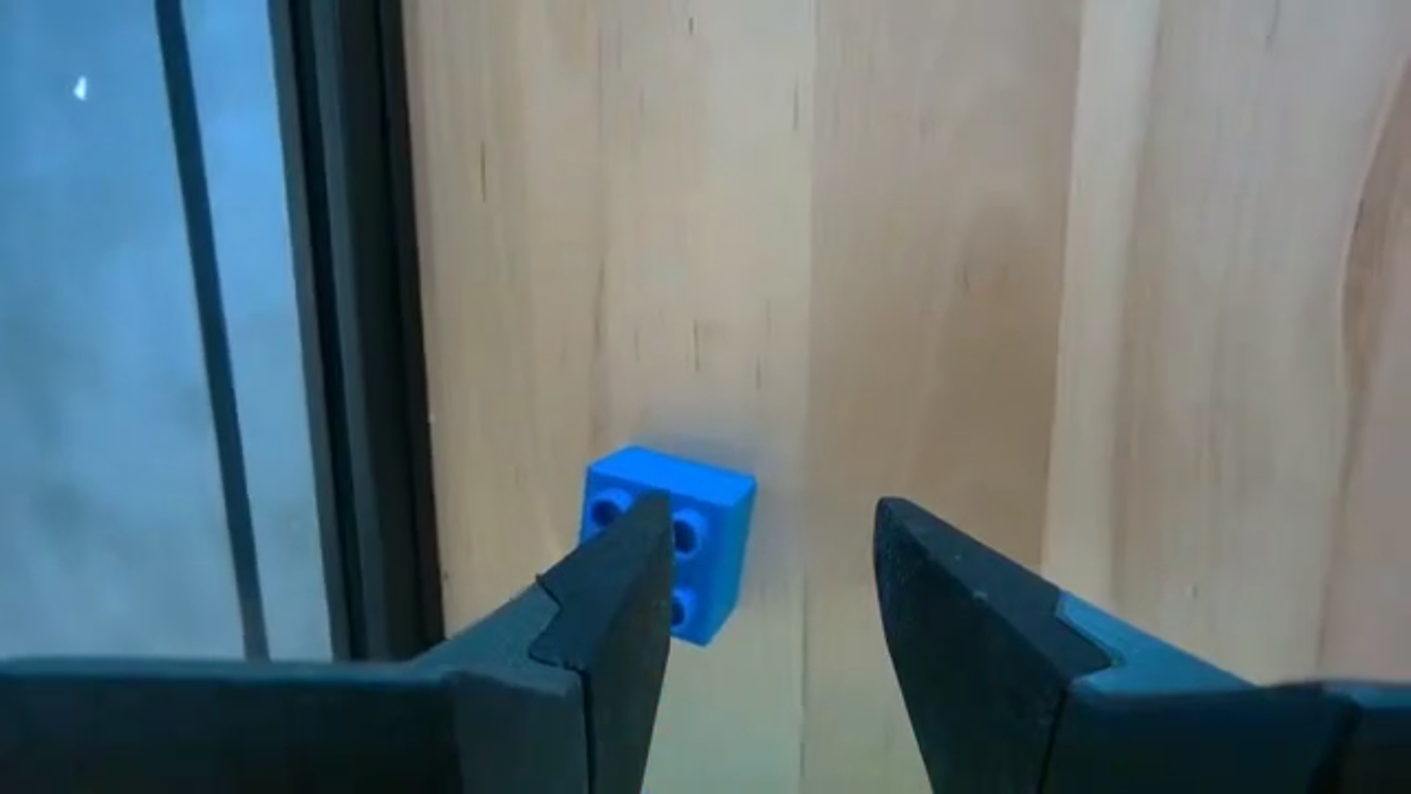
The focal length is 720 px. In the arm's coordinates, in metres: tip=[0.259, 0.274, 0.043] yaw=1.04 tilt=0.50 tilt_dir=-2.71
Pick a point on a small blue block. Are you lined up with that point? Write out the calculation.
Small blue block: pixel (713, 492)
Going straight down, the gripper lands at: (845, 483)
Offset right in the image ~ -0.023 m
Offset up in the image ~ -0.001 m
Image right, in the arm's axes = (cos(yaw), sin(yaw)) = (cos(1.04), sin(1.04)) = (0.506, 0.862)
Image up, in the arm's axes = (-sin(yaw), cos(yaw)) = (-0.862, 0.506)
Move = offset right * image right + offset up * image up = -0.023 * (0.506, 0.862) + (-0.001) * (-0.862, 0.506) = (-0.011, -0.020) m
Target = tip + move = (0.259, 0.274) + (-0.011, -0.020) = (0.248, 0.254) m
Distance to move = sqrt((-0.011)**2 + (-0.020)**2) = 0.023 m
Lined up (within 0.02 m)? 0.023 >= 0.02, so no
